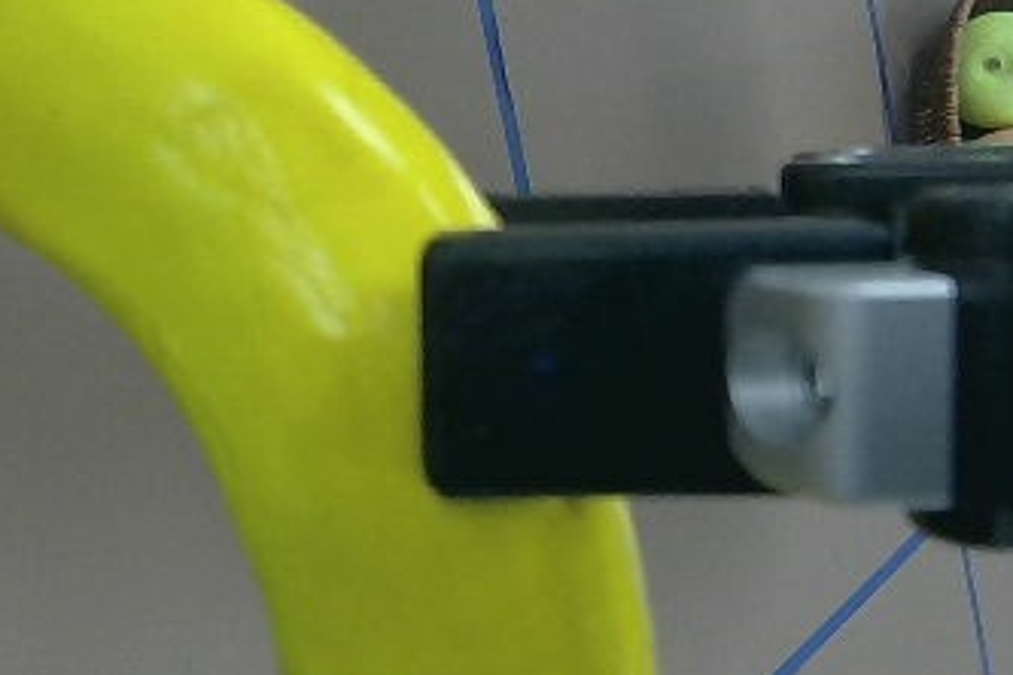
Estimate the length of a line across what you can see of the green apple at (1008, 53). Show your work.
True size: about 7.2 cm
Endpoints: (1008, 13), (1008, 126)
Size in pixels = 126 - 13 = 113 px
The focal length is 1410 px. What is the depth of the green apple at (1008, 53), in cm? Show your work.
Distance = focal length * true size / size in pixels = 1410 * 7.2 / 113 = 89.8 cm
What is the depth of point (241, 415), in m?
0.129
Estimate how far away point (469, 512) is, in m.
0.127
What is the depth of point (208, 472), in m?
0.466
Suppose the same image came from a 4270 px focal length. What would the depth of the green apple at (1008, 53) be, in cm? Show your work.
Distance = focal length * true size / size in pixels = 4270 * 7.2 / 113 = 272.1 cm
